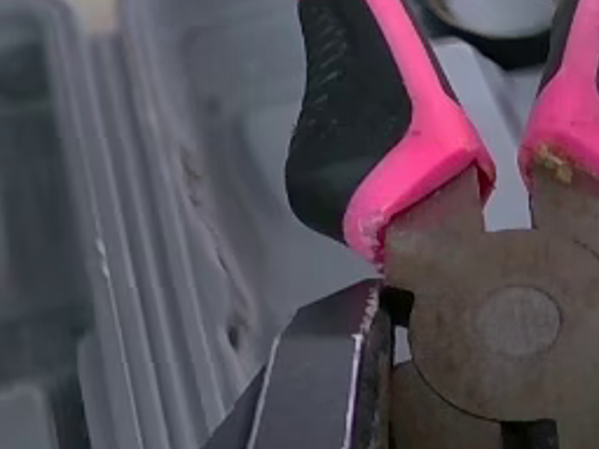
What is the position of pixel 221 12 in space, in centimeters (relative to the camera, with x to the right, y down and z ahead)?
(-1.7, -4.8, 21.6)

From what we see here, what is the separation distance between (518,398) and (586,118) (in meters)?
0.03

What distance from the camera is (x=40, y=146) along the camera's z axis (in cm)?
20.8

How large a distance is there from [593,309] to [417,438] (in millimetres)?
20

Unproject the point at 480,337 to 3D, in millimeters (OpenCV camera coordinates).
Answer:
(16, 10, 81)

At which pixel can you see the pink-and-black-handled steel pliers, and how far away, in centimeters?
[506,323], 8.1 centimeters

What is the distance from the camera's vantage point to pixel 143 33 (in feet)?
0.68

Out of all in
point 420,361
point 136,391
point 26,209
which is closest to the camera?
point 420,361

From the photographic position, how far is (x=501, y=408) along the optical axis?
0.08 metres

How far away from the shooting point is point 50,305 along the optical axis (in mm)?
190

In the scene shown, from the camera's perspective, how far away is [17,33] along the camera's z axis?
0.21 m

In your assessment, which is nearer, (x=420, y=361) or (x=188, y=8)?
(x=420, y=361)

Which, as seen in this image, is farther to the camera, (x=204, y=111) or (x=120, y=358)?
(x=204, y=111)

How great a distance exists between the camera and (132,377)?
171mm

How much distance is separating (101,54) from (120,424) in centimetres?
8.3

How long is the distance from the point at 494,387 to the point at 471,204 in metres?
0.02

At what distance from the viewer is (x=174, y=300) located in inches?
7.00

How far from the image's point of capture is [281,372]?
7.5 cm
